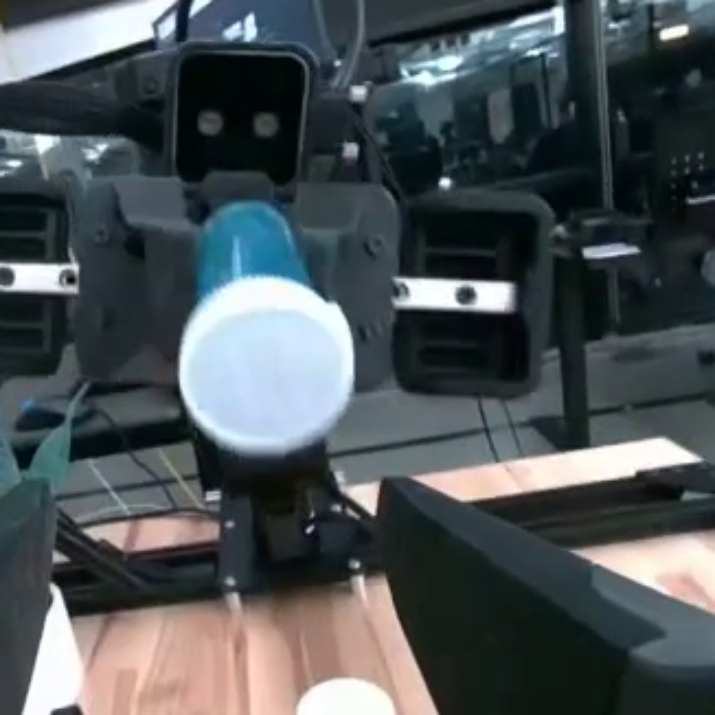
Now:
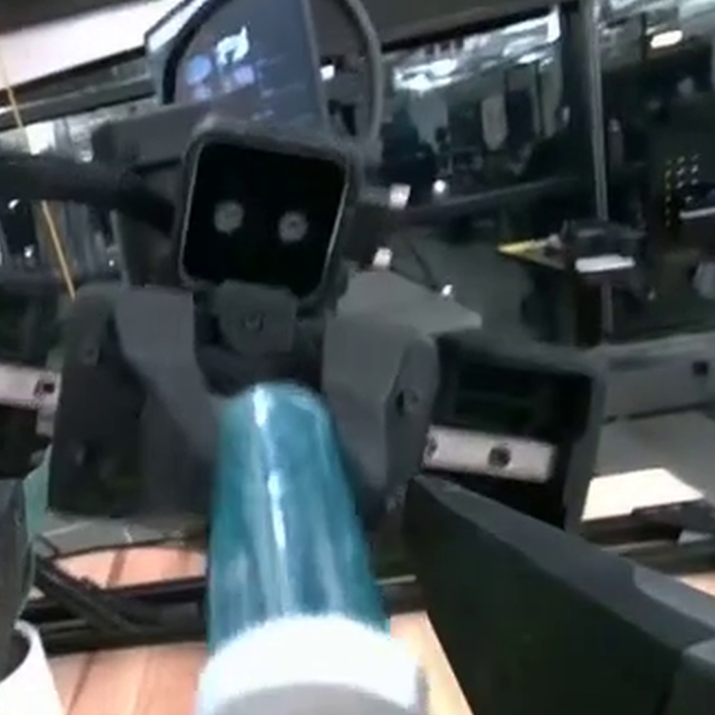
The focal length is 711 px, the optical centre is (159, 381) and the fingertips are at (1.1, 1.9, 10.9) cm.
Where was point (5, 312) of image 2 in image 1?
[30, 227]
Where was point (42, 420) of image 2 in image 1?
[69, 308]
